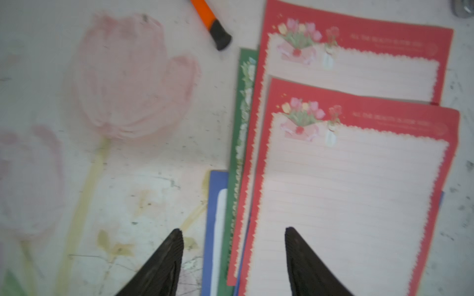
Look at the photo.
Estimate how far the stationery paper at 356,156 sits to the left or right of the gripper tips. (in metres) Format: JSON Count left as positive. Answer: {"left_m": -0.12}
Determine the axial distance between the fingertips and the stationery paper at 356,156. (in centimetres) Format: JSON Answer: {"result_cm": 7}
